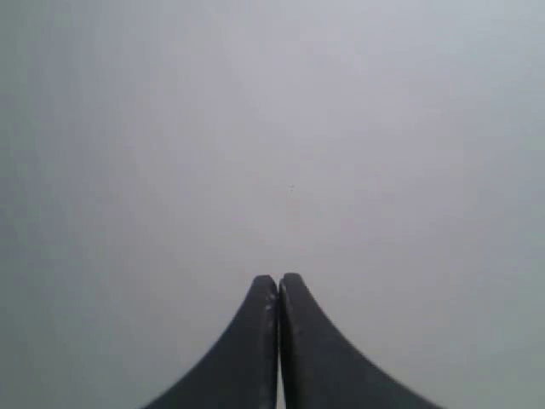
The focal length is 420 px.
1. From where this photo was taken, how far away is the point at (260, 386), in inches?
About 2.7 in from the camera.
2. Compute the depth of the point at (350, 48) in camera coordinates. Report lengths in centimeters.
Maybe 46.2 cm.
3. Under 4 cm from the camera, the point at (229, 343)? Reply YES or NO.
NO.
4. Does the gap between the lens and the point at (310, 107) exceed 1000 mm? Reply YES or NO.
NO.
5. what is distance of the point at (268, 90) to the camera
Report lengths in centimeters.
46.9 cm, roughly.
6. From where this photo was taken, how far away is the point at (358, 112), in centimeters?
That's 46.4 cm.
